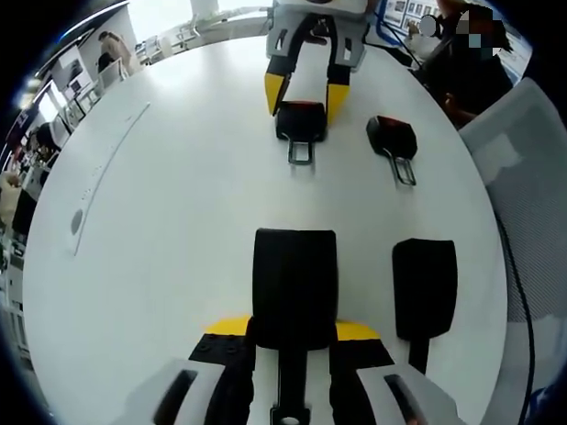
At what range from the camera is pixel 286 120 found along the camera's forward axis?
17.5 cm

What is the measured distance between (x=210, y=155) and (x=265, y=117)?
0.08 m

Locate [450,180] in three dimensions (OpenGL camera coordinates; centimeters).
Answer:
(20.0, 4.4, -16.9)

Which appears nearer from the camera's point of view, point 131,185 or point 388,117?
point 131,185

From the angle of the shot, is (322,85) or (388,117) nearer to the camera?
(388,117)

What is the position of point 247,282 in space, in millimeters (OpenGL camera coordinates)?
(-26, -49, -131)

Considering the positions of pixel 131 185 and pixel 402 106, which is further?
pixel 402 106

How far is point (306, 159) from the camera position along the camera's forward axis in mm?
177

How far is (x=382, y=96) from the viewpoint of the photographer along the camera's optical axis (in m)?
0.24

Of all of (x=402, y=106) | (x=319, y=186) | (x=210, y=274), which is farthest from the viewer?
(x=402, y=106)

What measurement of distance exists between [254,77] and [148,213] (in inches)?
10.20

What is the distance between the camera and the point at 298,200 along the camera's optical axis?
15.8 cm

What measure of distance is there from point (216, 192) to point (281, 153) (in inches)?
2.75

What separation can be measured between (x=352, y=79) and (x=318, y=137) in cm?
19.1

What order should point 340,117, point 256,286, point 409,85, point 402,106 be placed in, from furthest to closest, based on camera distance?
point 409,85, point 402,106, point 340,117, point 256,286

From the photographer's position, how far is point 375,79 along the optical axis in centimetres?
27.0

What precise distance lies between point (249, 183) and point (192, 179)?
0.194 feet

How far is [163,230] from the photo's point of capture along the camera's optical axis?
15.0 cm

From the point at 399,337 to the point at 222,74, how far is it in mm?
439

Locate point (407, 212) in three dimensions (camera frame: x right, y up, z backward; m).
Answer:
(0.113, 0.002, -0.151)

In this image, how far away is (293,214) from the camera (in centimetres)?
15.3

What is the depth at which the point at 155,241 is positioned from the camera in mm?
146

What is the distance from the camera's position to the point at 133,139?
8.57 inches
